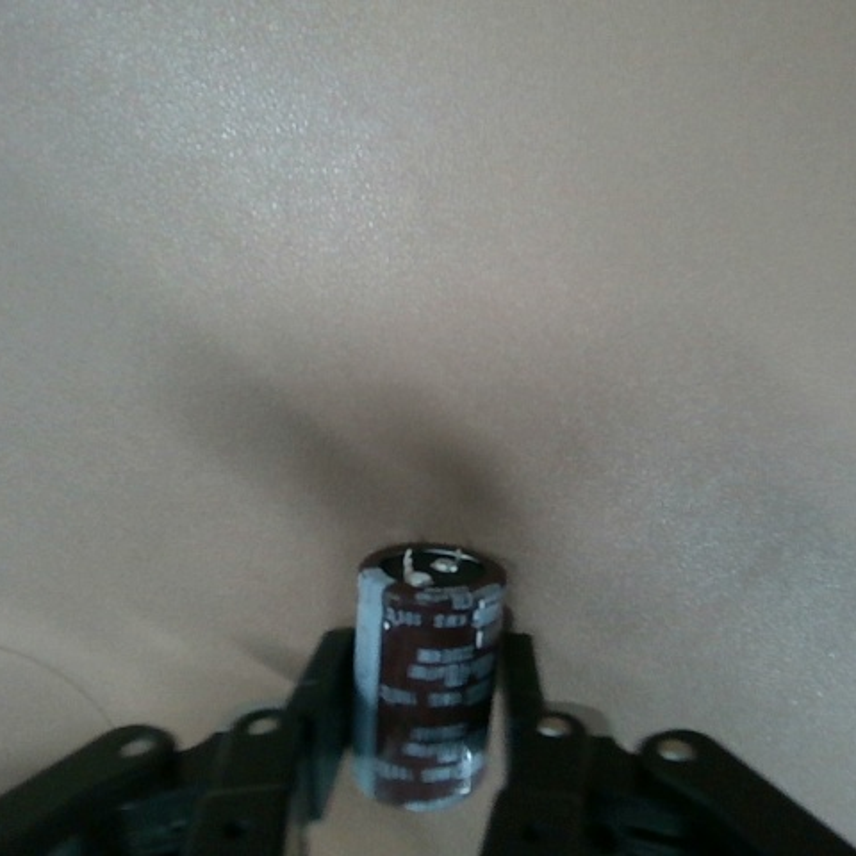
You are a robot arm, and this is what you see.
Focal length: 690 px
Query: What's the camera depth reading for the capacitor in inches? Reply in plain English.
Result: The depth of the capacitor is 5.1in.
Query: Please, the length of the capacitor in inches? Reply in plain English.
Result: Measured end to end, the capacitor is approximately 2.1in.
Query: Does the capacitor stretch wider than 0.4in? Reply YES or NO.
Result: YES
